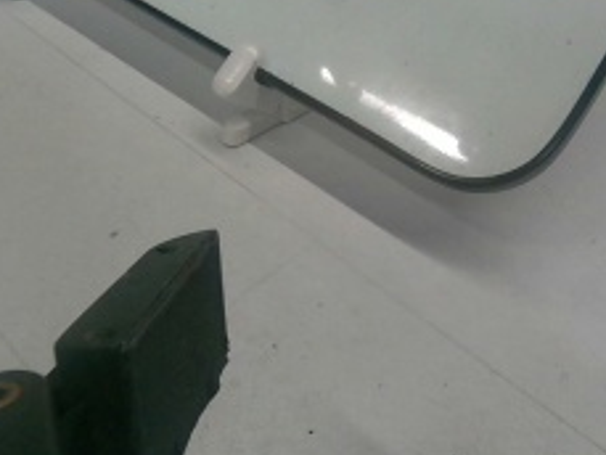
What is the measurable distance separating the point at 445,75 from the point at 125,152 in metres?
0.13

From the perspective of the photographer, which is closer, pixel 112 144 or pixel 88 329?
pixel 88 329

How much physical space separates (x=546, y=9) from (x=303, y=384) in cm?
14.0

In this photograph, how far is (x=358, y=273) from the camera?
194 millimetres

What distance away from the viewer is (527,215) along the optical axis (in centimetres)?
21.4

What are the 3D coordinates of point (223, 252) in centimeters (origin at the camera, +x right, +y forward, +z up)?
(-2.6, 20.1, -0.9)

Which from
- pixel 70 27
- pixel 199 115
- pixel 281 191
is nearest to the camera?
pixel 281 191

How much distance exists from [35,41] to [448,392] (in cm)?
25.1

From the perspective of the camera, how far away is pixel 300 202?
0.22m

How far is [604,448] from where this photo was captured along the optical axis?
0.496ft

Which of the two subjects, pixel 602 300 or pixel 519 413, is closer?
pixel 519 413

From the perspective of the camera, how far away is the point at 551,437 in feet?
0.50

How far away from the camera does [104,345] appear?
68mm

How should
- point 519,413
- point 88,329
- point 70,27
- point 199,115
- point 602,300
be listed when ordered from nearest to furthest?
point 88,329 < point 519,413 < point 602,300 < point 199,115 < point 70,27

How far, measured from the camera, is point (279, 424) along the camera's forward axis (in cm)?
15.8

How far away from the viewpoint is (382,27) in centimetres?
20.2

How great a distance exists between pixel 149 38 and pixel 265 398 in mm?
204

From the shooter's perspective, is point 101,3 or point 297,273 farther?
point 101,3

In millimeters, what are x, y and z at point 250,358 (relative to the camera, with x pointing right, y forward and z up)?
(-15, 173, -39)

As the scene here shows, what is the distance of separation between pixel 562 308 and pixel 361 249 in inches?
2.80

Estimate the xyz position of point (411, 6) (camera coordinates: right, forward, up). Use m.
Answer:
(0.038, 0.199, 0.077)

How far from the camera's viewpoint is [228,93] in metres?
0.22

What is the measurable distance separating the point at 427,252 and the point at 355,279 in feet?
0.09
